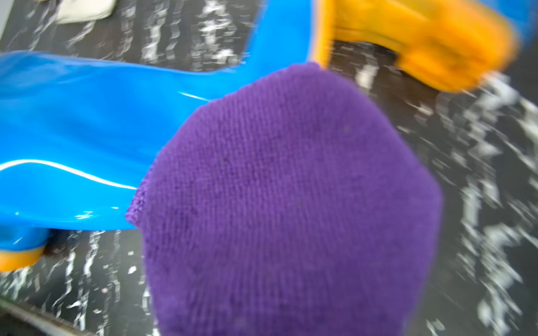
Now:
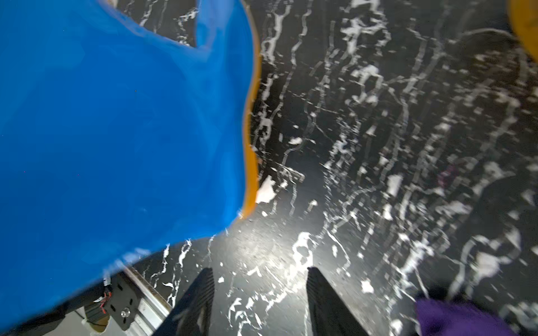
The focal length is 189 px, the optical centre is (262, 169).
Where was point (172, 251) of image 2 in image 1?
[78, 263]
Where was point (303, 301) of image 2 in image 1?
hidden
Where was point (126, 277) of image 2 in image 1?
[21, 320]
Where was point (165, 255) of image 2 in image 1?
[68, 273]
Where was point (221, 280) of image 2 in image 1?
[133, 270]
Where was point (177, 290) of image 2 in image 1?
[86, 305]
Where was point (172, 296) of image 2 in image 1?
[81, 315]
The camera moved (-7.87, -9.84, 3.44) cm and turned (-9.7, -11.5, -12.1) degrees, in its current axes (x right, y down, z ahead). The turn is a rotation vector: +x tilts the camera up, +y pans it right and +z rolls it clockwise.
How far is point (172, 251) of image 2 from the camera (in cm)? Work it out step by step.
Match in image 1: (78, 263)
Lens distortion: small, but non-square pixels can throw off triangulation
Depth by eye ≈ 30.1 cm
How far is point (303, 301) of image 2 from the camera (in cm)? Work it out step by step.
Match in image 1: hidden, so can't triangulate
Depth by eye ≈ 22.1 cm
